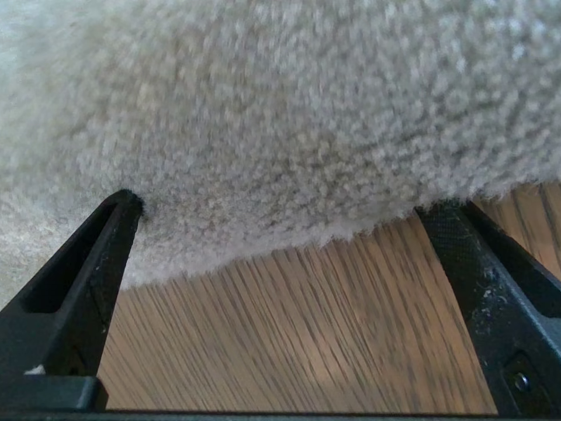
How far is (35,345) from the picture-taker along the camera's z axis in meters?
0.062

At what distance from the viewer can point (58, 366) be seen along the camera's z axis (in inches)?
2.49

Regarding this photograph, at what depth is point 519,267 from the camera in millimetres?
86

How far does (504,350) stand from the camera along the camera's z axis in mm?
81

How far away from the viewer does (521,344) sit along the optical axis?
7.6cm

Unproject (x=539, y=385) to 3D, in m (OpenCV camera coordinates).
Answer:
(0.047, 0.032, 0.071)

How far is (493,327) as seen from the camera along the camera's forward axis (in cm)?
8.4

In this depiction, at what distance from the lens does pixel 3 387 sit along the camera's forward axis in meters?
0.054

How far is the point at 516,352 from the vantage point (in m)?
0.077

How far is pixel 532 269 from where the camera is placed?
0.084 metres
